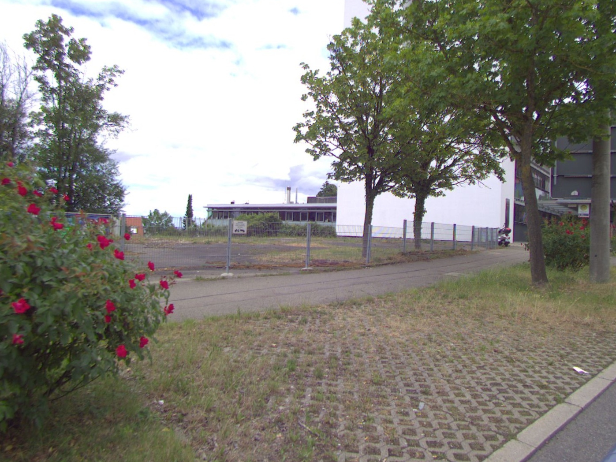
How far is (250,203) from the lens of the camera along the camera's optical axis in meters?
66.6

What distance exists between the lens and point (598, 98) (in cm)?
908

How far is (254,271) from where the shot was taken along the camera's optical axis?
10.7 m

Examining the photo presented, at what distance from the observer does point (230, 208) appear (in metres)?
69.2

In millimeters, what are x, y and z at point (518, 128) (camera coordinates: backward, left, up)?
(-9562, -4471, 2117)

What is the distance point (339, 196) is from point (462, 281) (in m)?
28.7

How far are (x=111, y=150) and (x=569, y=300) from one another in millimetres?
31984

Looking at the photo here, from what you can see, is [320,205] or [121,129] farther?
[320,205]

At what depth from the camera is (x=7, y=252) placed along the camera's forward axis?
91.6 inches

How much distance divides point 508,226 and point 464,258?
38.5 ft

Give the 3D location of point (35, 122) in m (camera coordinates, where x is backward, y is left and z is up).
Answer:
(-25.58, 16.54, 6.35)

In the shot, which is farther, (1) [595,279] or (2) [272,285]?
(1) [595,279]

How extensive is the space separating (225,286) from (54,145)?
1043 inches

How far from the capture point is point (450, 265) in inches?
541

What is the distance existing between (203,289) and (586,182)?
41.7 ft

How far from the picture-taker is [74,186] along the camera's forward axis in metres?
29.9

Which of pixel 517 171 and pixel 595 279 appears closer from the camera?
pixel 595 279

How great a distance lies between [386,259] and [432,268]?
1.58 m

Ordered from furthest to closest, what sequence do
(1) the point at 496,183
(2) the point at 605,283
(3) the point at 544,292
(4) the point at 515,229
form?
(4) the point at 515,229
(1) the point at 496,183
(2) the point at 605,283
(3) the point at 544,292

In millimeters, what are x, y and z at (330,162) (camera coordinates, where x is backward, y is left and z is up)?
(-14731, -754, 2235)

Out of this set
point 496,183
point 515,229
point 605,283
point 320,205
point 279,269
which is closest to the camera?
point 605,283

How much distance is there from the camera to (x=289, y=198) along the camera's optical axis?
234 ft

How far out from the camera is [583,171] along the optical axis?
47.1 ft
